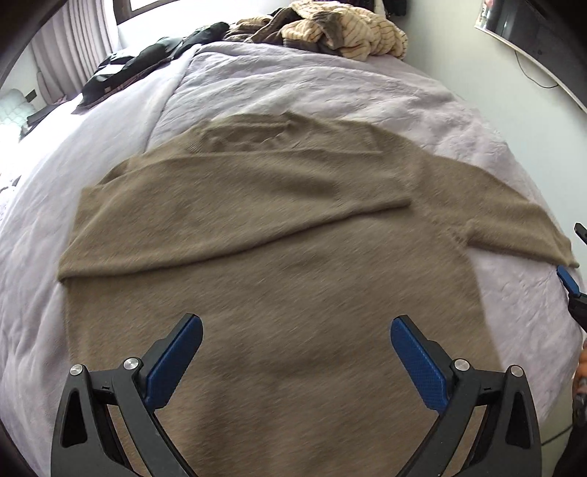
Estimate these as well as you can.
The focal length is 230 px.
Prompt: Checking: how far is the tan knitted sweater at pixel <278, 278> from my camera right now?
Response: 17.7 cm

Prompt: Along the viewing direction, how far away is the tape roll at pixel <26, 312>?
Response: no tape roll in this image

Prompt: Work out how far the bed at pixel <367, 91> is from the camera's viewpoint.
Response: 31.3 cm

